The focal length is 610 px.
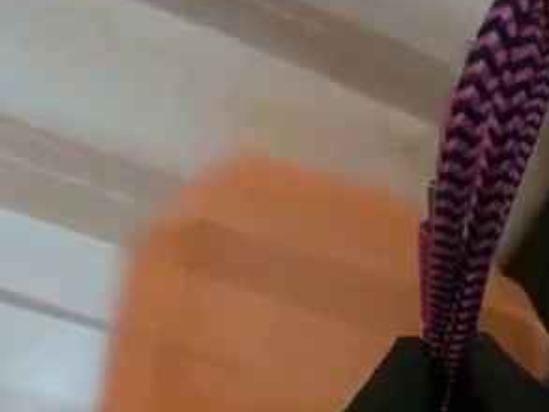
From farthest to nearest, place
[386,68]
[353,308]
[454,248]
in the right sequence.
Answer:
[353,308], [386,68], [454,248]

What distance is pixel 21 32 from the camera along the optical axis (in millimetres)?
239

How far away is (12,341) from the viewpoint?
1.002 feet

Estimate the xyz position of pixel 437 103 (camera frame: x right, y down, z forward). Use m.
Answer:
(0.061, -0.038, 0.223)

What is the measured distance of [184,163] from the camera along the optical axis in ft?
0.824

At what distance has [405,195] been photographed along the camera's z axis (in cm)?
24.1

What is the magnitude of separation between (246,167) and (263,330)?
0.079 meters

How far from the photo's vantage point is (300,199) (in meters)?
0.249

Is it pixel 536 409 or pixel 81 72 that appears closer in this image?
pixel 536 409

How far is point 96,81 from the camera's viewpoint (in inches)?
9.53

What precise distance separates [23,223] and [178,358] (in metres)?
0.091

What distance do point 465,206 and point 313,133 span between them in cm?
15.1

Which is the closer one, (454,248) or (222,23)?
(454,248)

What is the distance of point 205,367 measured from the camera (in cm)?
29.4

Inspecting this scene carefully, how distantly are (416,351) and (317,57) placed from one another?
0.152 meters

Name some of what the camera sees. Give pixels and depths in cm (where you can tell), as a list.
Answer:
- pink-and-black braided USB-C cable (501, 88)
- orange tray (268, 319): 27.6 cm
- folded stretch (452, 294): 9.1 cm

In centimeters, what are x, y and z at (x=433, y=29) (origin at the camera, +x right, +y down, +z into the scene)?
(5.7, -6.2, 21.2)

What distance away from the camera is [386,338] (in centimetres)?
27.1
